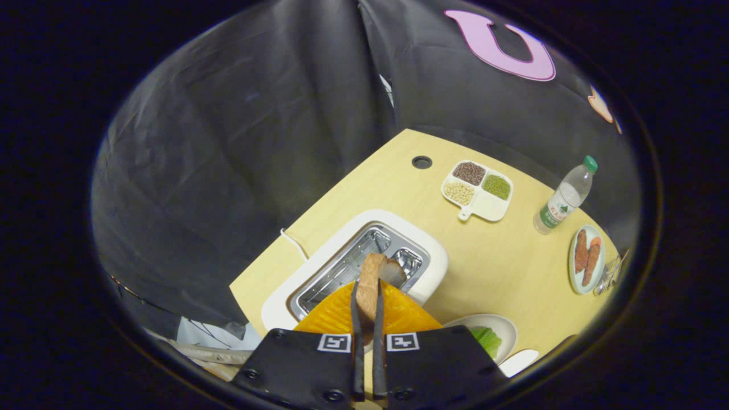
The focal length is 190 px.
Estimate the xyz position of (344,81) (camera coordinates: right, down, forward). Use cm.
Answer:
(-8.2, -48.2, 45.4)

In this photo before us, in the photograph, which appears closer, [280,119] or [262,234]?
[280,119]

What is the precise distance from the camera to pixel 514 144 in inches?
16.17

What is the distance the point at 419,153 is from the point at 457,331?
50.8 centimetres

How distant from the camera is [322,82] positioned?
435 mm

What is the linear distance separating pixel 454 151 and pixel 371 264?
1.585 feet

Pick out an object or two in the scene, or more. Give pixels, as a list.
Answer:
- toaster [356, 264]

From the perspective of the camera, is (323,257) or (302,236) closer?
(323,257)

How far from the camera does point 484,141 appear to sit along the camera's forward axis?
0.481m

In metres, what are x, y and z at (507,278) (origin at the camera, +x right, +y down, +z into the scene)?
(0.252, 0.139, 0.253)

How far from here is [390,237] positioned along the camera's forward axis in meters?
0.183

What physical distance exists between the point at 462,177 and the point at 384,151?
0.812 feet

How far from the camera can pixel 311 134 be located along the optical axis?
1.781 feet

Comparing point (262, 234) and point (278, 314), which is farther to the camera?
point (262, 234)

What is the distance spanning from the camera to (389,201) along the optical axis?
411mm

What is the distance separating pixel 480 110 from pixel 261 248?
0.956 meters

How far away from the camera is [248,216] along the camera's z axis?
549 millimetres

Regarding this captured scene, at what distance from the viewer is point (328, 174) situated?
676mm
